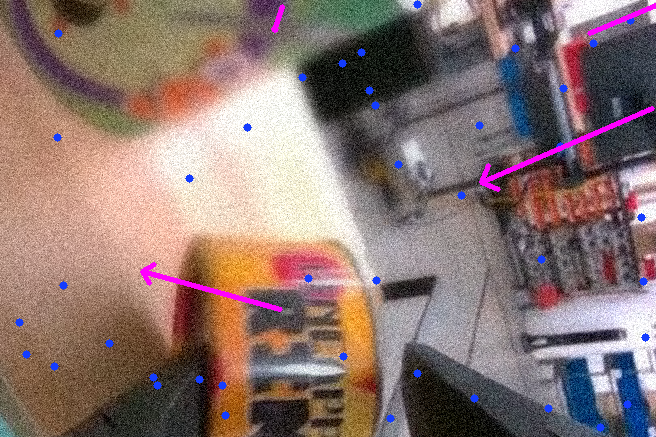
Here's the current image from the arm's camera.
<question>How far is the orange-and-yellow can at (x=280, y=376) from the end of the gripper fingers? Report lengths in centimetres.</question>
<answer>1.2 centimeters</answer>
